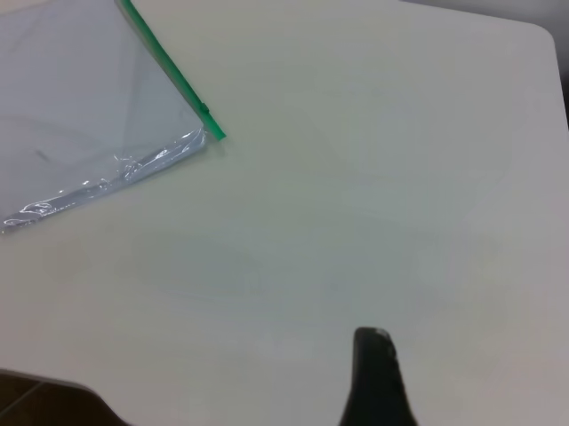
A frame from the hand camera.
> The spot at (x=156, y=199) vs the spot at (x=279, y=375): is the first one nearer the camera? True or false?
false
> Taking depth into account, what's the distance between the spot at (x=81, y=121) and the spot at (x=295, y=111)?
about 231 millimeters
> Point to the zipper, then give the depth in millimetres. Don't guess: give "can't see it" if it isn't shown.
(x=168, y=71), 621 millimeters
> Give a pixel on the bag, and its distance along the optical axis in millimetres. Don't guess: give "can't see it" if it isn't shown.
(x=81, y=116), 583 millimeters
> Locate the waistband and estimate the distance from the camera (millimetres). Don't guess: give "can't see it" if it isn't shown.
can't see it
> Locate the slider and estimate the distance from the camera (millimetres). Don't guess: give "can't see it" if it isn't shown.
(x=204, y=107), 596 millimeters
